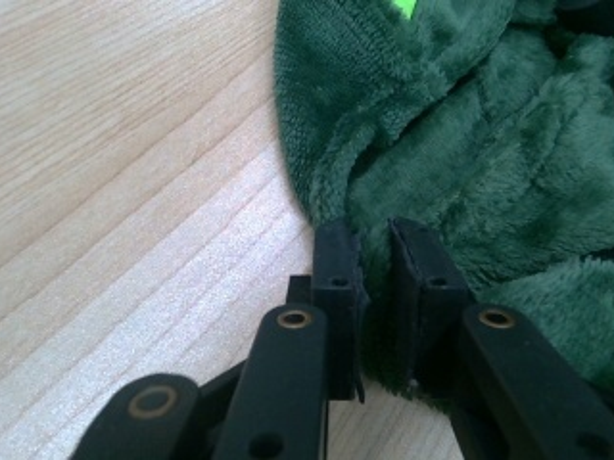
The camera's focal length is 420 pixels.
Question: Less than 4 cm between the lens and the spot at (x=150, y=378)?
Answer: no

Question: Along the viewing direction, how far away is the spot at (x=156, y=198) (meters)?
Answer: 0.11 m

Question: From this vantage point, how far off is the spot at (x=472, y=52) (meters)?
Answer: 0.12 m

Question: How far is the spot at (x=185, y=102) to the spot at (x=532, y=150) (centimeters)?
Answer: 10 cm

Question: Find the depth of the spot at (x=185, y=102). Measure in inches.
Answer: 5 in

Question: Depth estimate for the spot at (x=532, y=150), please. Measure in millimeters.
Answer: 117 mm

